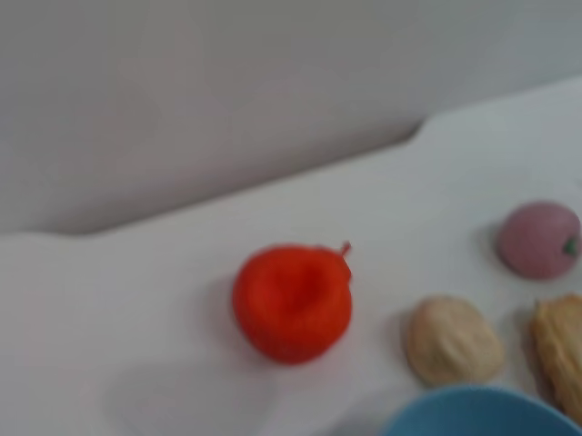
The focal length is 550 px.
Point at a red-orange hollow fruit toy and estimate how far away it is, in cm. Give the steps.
Location: (292, 297)
Edge pixels: (291, 245), (293, 363)
Size in the image = √((293 − 291)² + (363 − 245)²) = 118 px
Real size ≈ 7.8 cm
Depth = focal length × real size / size in the image = 550 × 7.8 / 118 = 36.4 cm
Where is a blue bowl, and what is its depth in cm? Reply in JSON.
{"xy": [459, 411], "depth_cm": 32.0}
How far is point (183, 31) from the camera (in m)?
0.36
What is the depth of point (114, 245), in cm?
42.6
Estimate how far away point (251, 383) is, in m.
0.37
